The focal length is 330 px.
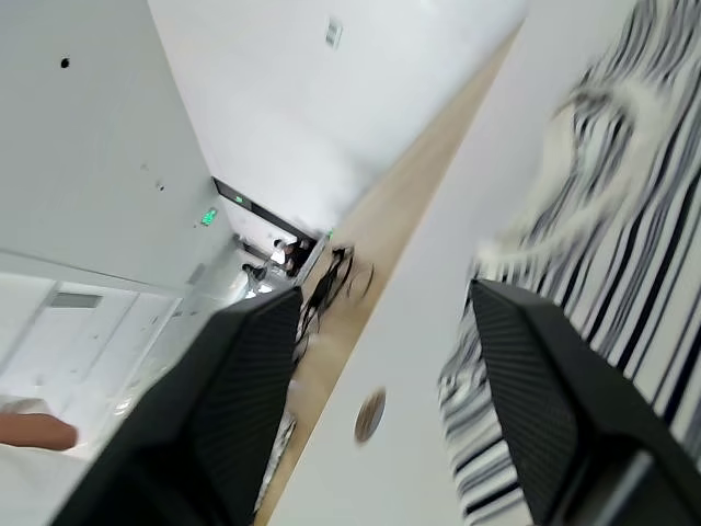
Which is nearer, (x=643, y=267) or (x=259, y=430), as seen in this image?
(x=259, y=430)

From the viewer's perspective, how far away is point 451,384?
224 mm

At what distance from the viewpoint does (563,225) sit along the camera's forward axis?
0.702 ft

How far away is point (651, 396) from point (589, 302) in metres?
0.055

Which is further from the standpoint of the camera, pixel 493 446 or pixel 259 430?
pixel 493 446

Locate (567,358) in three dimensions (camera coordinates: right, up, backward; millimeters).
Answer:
(37, -14, -60)

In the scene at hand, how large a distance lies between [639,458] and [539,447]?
0.067 ft

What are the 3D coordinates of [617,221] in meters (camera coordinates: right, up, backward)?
(0.138, 0.032, -0.181)

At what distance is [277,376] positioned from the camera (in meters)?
0.082

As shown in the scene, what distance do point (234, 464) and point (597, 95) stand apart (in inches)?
13.43

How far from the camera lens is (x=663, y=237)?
0.154 m

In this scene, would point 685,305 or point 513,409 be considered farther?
point 685,305

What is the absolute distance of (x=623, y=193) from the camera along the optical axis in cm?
18.9

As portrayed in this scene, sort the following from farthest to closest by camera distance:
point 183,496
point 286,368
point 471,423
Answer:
point 471,423, point 286,368, point 183,496

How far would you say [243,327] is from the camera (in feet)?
0.226

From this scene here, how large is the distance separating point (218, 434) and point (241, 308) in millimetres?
27

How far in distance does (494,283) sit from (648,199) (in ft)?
0.479

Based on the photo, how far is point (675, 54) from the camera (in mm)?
211

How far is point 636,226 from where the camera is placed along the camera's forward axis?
0.170 meters

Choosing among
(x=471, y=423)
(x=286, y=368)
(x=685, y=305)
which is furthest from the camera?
(x=471, y=423)

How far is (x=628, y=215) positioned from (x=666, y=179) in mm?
24

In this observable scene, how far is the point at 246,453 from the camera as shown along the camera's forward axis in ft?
0.223

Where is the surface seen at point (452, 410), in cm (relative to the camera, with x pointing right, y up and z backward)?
(5.6, -8.2, -20.9)
